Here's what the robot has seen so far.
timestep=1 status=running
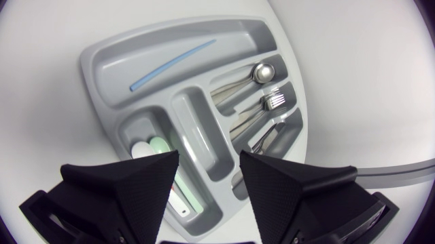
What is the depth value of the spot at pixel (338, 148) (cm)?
52.2
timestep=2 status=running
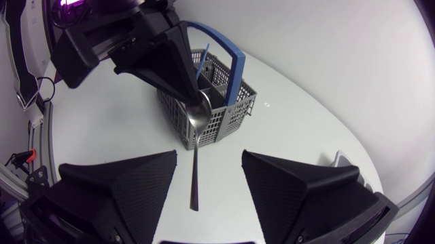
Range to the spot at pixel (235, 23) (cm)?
71.3
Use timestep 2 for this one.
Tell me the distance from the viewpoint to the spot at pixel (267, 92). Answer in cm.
51.7
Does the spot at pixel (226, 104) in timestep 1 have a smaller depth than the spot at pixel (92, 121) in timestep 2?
Yes.
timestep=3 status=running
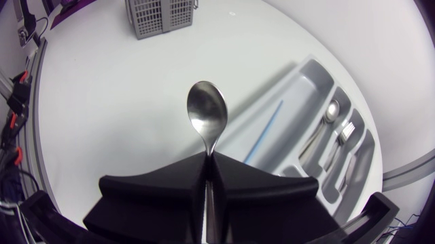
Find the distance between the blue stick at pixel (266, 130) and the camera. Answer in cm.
24.1
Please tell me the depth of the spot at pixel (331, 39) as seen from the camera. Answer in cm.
40.0
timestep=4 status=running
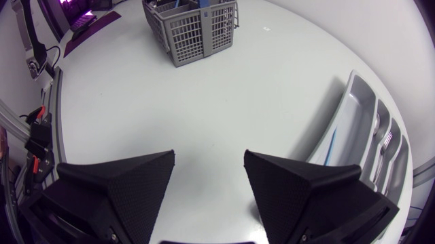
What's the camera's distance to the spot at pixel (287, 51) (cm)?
32.8
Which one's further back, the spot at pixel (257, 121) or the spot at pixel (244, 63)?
spot at pixel (244, 63)
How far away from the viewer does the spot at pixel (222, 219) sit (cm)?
16.8
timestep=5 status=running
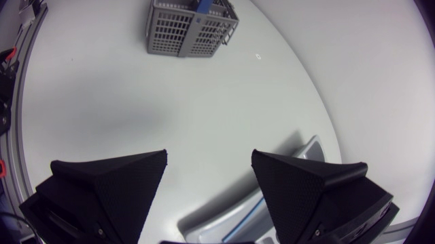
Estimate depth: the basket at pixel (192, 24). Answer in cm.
21.7
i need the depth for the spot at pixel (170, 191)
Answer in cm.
20.8
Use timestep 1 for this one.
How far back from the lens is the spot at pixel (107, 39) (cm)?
12.6
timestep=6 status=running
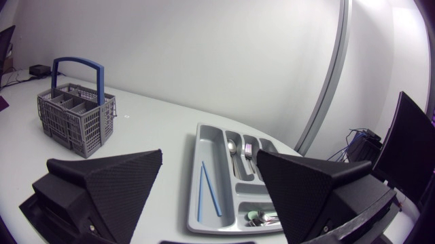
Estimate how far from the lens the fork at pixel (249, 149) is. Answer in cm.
51.9
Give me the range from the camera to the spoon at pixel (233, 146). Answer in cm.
50.4
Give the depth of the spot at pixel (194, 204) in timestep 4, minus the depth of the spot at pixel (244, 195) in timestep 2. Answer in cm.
-8.8
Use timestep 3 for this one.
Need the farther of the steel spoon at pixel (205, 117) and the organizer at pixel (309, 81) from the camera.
organizer
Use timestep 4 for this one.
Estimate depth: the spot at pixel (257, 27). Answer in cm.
38.8
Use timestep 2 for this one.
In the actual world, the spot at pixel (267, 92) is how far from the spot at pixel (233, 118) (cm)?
27.0
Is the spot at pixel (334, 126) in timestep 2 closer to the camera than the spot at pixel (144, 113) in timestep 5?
No.
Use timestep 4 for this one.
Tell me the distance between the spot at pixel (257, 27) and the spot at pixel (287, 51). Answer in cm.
12.8
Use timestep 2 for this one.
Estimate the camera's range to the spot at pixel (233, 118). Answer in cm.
31.1
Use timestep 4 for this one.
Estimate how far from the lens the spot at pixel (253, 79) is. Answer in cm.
28.2
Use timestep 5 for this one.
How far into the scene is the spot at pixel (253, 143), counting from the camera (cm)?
29.8
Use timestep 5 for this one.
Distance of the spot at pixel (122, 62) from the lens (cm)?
24.8
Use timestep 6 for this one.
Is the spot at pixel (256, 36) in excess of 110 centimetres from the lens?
No.
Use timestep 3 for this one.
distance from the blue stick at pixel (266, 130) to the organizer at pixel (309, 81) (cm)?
19.2
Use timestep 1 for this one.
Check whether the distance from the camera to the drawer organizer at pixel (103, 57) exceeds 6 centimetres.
Yes.
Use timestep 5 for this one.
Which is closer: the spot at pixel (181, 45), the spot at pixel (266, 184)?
spot at pixel (266, 184)
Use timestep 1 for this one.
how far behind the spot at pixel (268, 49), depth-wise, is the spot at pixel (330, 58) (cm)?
11.3
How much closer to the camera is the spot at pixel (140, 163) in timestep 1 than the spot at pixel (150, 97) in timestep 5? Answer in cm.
17.5
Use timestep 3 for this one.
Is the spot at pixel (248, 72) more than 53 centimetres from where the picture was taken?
No.
